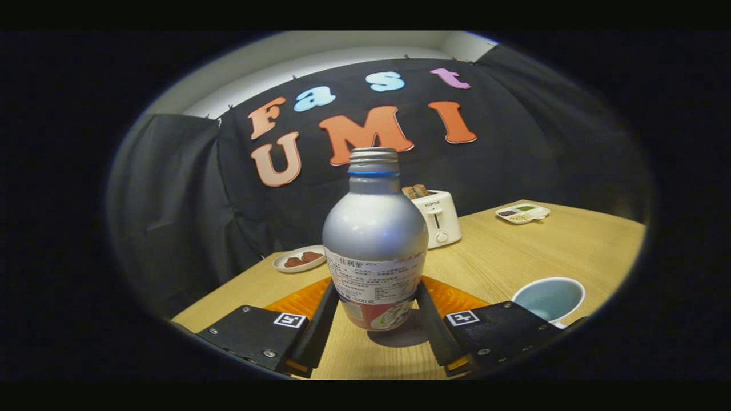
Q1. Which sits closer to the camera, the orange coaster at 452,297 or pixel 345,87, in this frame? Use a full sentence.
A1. Depth-wise, of the orange coaster at 452,297 and pixel 345,87, the nearer is the orange coaster at 452,297.

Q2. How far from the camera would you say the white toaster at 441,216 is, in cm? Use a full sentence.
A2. By my estimate, the white toaster at 441,216 is 40 cm from the camera.

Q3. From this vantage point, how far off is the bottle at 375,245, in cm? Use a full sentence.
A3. Along the camera's viewing axis, the bottle at 375,245 is 9 cm out.

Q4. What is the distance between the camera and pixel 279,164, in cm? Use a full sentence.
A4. Pixel 279,164 is at a depth of 73 cm.

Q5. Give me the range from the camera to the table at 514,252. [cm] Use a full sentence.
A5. The distance between the lens and the table at 514,252 is 28 cm.

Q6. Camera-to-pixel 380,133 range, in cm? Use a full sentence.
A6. Pixel 380,133 appears at a camera distance of 64 cm.

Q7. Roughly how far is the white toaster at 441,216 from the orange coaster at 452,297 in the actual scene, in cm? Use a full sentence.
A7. The estimated distance from the orange coaster at 452,297 to the white toaster at 441,216 is 32 cm.

